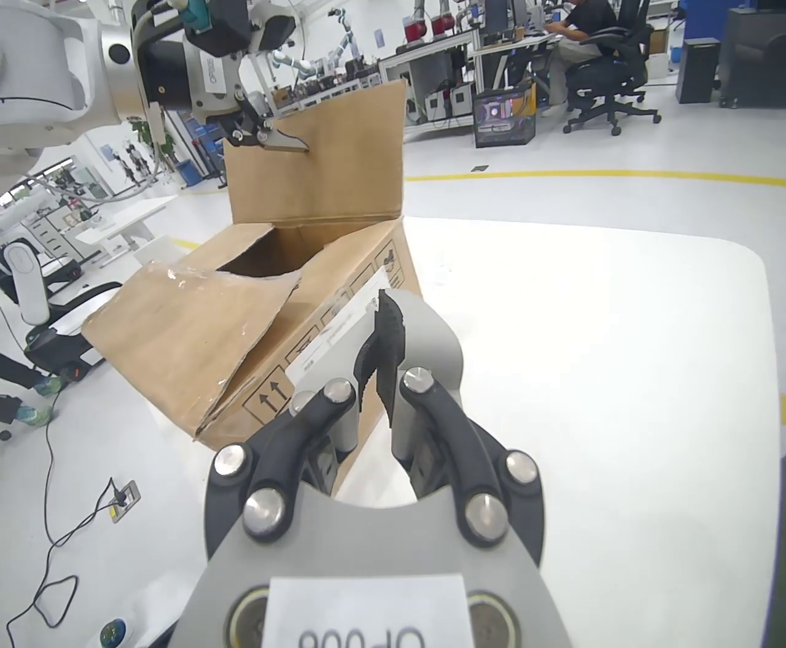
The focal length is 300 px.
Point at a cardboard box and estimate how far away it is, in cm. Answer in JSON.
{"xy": [209, 334], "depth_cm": 21.4}
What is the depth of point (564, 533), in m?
0.199
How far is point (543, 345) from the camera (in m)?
0.315
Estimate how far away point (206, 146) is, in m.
4.984
